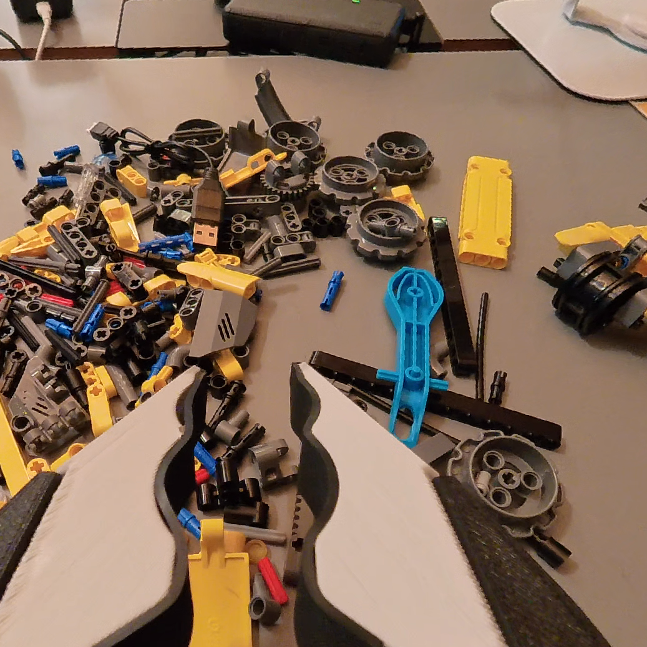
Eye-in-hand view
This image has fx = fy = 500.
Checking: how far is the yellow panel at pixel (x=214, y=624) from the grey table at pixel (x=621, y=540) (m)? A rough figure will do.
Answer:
0.15 meters
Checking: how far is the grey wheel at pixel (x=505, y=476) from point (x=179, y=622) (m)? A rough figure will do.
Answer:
0.15 meters
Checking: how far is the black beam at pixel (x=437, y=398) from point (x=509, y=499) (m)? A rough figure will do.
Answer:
0.05 meters
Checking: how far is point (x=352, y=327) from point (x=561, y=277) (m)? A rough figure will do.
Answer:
0.11 meters
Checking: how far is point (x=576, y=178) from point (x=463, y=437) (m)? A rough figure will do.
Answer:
0.21 meters
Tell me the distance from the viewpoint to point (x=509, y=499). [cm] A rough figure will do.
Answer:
18 centimeters
